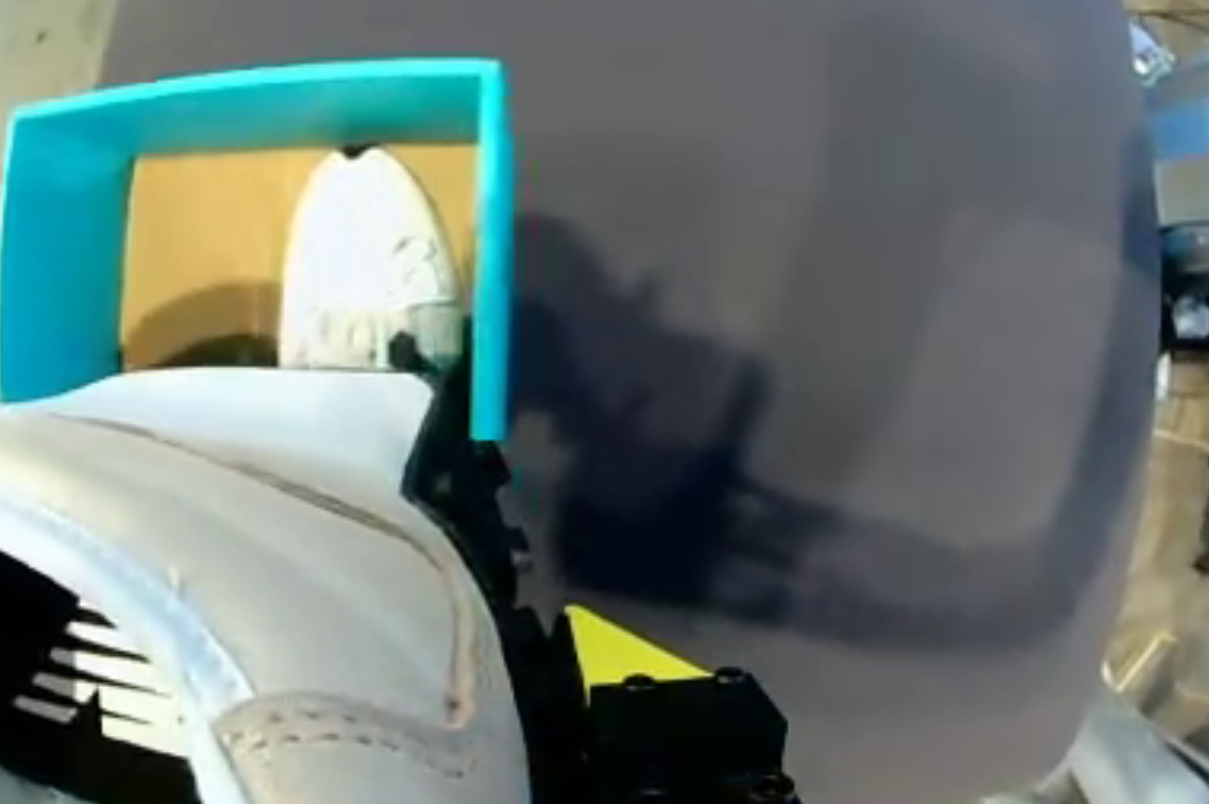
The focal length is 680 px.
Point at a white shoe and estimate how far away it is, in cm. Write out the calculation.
Position in the image: (368, 282)
Edge pixels: (288, 260), (454, 260)
Size in pixels = 454 - 288 = 166 px
True size ≈ 9.6 cm
Distance from the camera = focal length * true size / size in pixels = 680 * 9.6 / 166 = 39.3 cm
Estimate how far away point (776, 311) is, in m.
0.44
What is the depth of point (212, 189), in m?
0.44
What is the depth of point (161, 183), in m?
0.44
